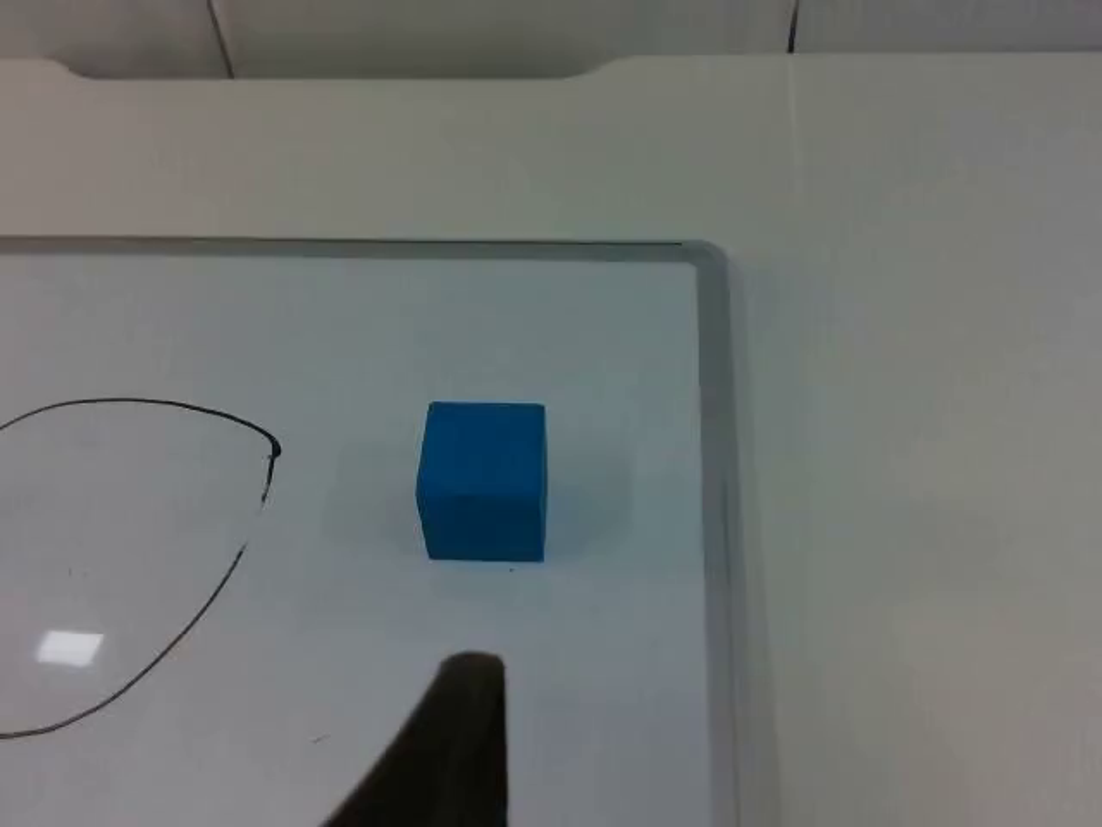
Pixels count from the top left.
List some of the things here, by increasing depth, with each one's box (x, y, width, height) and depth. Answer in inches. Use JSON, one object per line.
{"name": "blue cube", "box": [417, 401, 131, 161], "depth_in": 16.5}
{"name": "whiteboard", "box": [0, 245, 734, 582], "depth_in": 18.5}

